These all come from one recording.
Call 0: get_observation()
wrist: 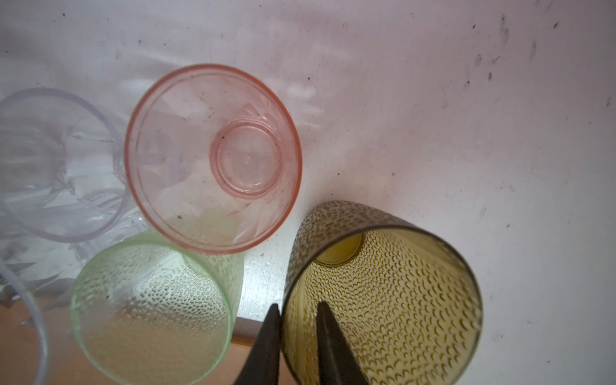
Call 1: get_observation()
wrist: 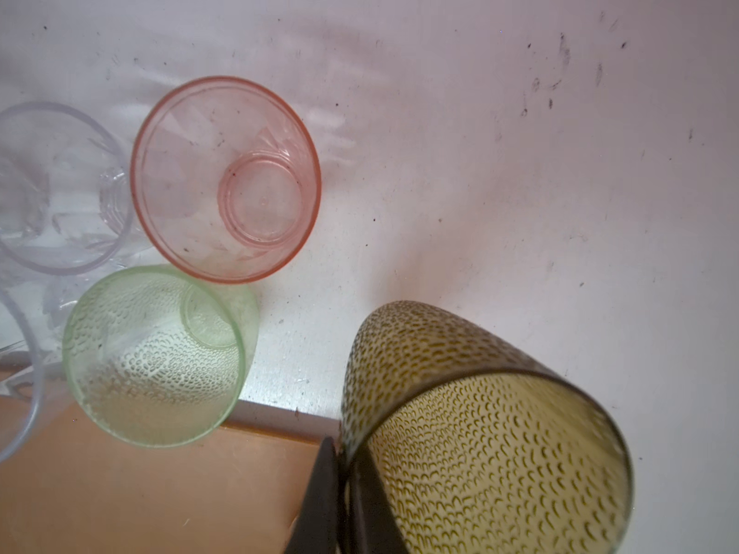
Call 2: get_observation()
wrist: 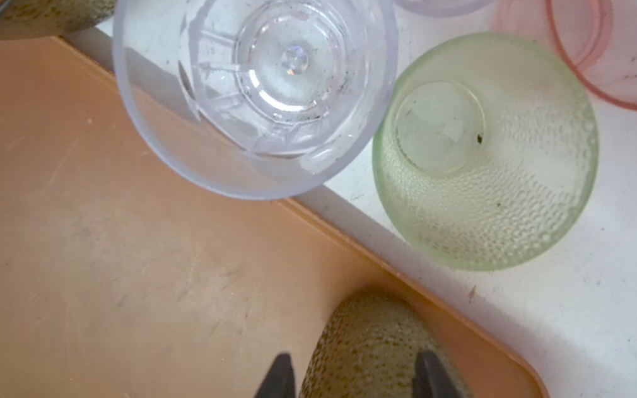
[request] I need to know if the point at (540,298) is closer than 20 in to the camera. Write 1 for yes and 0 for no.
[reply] 1
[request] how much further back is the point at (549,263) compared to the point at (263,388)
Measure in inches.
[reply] 5 in
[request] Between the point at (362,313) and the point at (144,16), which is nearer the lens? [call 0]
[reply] the point at (362,313)
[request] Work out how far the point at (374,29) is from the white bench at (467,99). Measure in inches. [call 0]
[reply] 3 in
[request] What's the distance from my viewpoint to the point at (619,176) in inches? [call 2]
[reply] 8 in
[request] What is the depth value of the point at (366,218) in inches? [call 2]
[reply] 9 in
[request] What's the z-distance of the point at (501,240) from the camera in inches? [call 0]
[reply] 7 in
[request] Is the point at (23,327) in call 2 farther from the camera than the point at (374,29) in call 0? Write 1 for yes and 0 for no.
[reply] 1
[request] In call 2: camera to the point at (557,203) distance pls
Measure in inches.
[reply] 5 in
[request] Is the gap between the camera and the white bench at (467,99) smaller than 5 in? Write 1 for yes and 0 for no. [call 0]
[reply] 0
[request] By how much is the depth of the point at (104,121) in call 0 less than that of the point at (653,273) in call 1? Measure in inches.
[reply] 3 in
